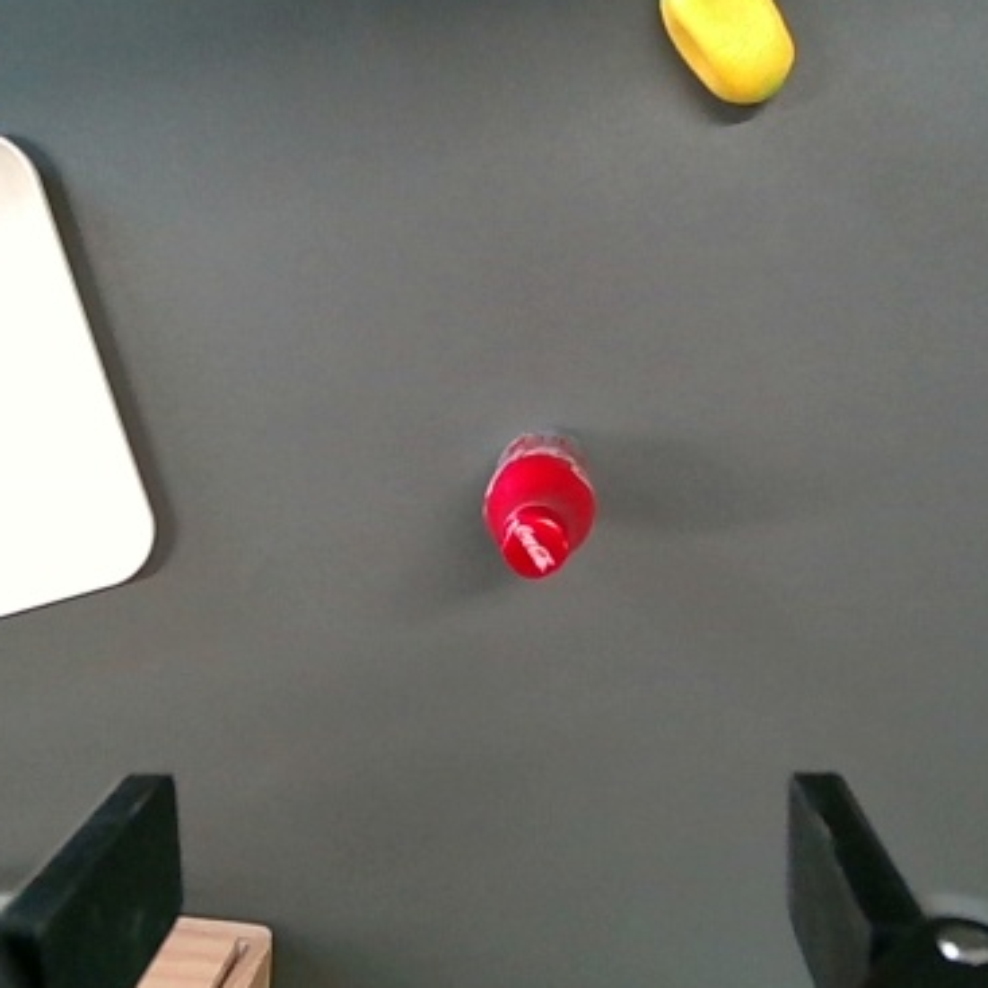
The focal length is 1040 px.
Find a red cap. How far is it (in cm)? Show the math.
Pixel: (534, 542)
Edge pixels: (508, 516), (558, 566)
Span in the image = sqrt((558 - 508)^2 + (566 - 516)^2) = 71 px
Real span ≈ 3.1 cm
Depth = focal length * real span / span in the image = 1040 * 3.1 / 71 = 45.4 cm
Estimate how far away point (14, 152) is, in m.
0.567
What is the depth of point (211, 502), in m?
0.594
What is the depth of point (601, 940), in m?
0.624
